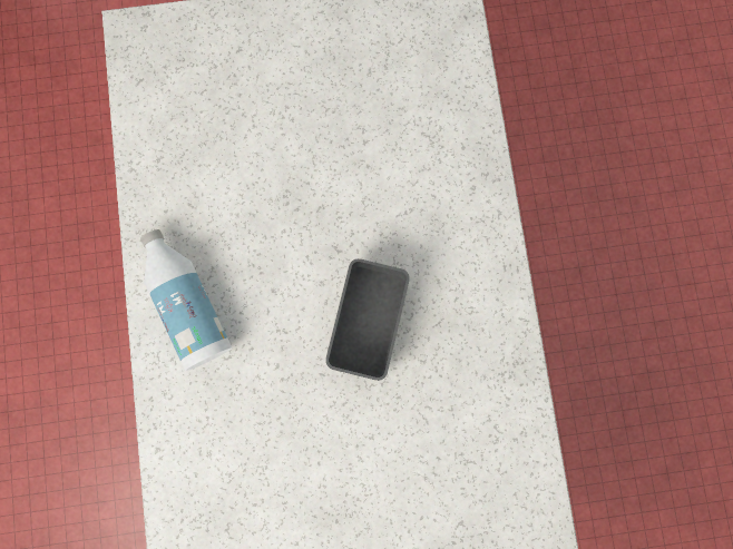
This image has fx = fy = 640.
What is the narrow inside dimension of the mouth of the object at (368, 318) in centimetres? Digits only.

8

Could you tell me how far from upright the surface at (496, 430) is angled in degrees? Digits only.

90

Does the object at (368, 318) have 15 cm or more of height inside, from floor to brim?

no

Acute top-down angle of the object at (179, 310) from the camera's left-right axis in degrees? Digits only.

63

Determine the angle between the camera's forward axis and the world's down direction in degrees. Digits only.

6

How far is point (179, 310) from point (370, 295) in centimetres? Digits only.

27

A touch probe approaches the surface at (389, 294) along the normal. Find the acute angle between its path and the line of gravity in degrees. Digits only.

0

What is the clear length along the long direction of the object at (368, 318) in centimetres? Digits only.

15

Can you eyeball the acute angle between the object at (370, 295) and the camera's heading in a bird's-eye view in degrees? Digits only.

11

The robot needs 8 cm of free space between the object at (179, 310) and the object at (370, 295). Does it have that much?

yes

